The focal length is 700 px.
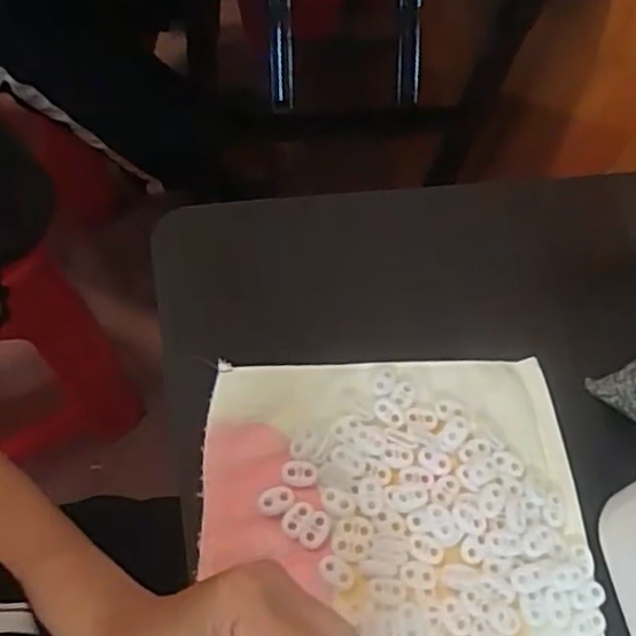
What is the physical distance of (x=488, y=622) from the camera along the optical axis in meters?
0.403

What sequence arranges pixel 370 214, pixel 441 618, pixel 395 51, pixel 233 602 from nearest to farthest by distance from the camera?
pixel 233 602 → pixel 441 618 → pixel 370 214 → pixel 395 51

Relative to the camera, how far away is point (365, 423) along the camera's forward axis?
1.466ft

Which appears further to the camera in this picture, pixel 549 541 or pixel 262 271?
pixel 262 271

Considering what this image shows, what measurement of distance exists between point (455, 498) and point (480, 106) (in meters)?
0.644

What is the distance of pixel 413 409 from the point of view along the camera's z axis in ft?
1.494

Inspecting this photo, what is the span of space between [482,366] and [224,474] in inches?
7.51

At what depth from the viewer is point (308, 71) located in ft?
3.124

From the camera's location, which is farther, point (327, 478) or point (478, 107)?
point (478, 107)

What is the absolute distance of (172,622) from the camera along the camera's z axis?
11.47 inches

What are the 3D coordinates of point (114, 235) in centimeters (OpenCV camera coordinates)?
(-38.5, -15.5, 132.4)

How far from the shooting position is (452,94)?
0.924 metres

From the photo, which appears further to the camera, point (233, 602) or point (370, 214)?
point (370, 214)

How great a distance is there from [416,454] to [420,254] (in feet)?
0.593

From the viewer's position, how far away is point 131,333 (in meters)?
1.275

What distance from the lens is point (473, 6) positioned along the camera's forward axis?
811mm

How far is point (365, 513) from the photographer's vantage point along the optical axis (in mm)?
419

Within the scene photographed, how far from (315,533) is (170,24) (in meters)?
0.926

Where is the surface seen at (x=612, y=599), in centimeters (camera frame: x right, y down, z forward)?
(17.7, 16.9, 42.1)

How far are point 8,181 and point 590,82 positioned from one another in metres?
0.683

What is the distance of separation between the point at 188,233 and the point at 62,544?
9.62 inches

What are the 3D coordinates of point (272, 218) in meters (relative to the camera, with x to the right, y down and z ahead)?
(-0.034, -0.076, 0.533)

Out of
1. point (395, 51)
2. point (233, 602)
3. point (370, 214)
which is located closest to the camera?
point (233, 602)
